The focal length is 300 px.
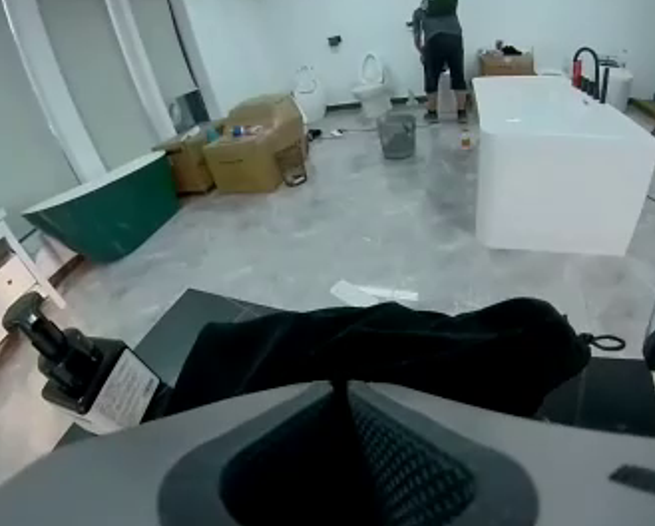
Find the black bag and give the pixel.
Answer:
(371,341)

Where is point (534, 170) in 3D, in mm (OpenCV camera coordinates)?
(852, -367, 1051)

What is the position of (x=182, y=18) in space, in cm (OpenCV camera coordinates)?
(-173.1, -280.3, 267.2)

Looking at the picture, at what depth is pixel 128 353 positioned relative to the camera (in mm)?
228

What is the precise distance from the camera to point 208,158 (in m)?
2.369

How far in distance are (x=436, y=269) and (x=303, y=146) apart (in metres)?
1.911

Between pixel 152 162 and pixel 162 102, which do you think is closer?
pixel 152 162

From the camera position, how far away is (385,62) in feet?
11.412

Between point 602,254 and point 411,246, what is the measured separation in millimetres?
962

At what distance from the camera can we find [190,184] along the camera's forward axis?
2588 millimetres

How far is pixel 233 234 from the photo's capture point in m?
1.999

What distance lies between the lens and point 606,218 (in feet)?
3.399

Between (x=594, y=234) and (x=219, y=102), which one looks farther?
(x=219, y=102)

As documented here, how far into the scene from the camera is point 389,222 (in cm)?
171.7

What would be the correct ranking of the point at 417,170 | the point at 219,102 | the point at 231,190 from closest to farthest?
the point at 417,170 < the point at 231,190 < the point at 219,102

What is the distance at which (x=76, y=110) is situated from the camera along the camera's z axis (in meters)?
1.998

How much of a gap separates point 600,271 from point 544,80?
1487mm

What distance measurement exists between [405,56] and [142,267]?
151.22 inches
